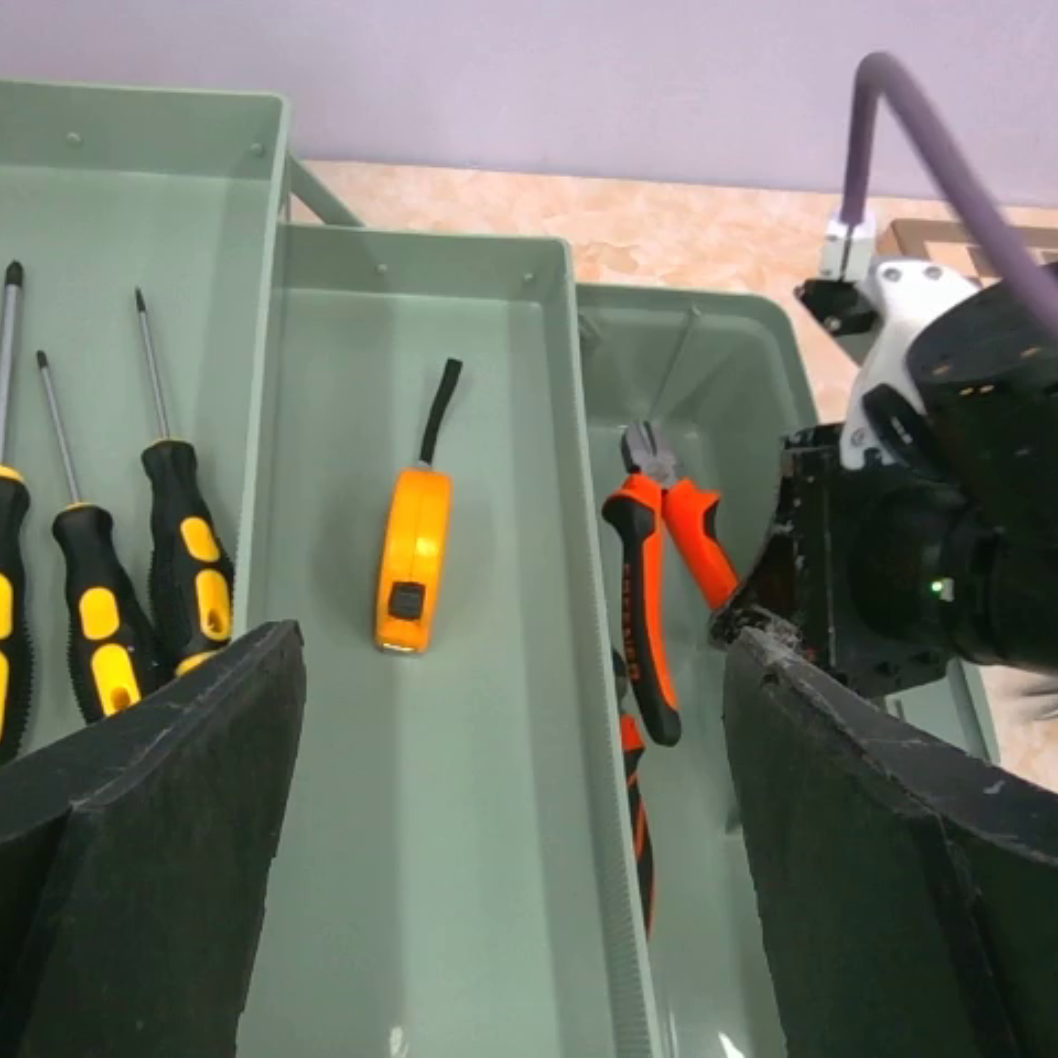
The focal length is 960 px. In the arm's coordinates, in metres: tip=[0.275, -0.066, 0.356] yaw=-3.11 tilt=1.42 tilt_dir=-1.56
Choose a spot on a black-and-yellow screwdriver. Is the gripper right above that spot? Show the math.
Black-and-yellow screwdriver: at (115, 671)
Spot straight below the gripper: (417, 899)
Gap right in the image ~ -0.092 m
Gap up in the image ~ 0.041 m
Image right, in the arm's axes = (cos(yaw), sin(yaw)) = (cos(-3.11), sin(-3.11)) = (-1.000, -0.032)
Image up, in the arm's axes = (-sin(yaw), cos(yaw)) = (0.032, -1.000)
Move = gap right * image right + gap up * image up = -0.092 * (-1.000, -0.032) + 0.041 * (0.032, -1.000) = (0.093, -0.038) m
Goal = tip + move = (0.275, -0.066) + (0.093, -0.038) = (0.368, -0.104) m
Distance to move = sqrt(0.093**2 + (-0.038)**2) = 0.100 m
Lined up (within 0.02 m)? 0.100 >= 0.02, so no
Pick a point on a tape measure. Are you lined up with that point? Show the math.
Tape measure: at (422, 494)
Spot straight below the gripper: (417, 899)
Gap right in the image ~ -0.009 m
Gap up in the image ~ 0.128 m
Image right, in the arm's axes = (cos(yaw), sin(yaw)) = (cos(-3.11), sin(-3.11)) = (-1.000, -0.032)
Image up, in the arm's axes = (-sin(yaw), cos(yaw)) = (0.032, -1.000)
Move = gap right * image right + gap up * image up = -0.009 * (-1.000, -0.032) + 0.128 * (0.032, -1.000) = (0.013, -0.128) m
Goal = tip + move = (0.275, -0.066) + (0.013, -0.128) = (0.288, -0.194) m
Distance to move = sqrt(0.013**2 + (-0.128)**2) = 0.129 m
Lined up (within 0.02 m)? 0.129 >= 0.02, so no
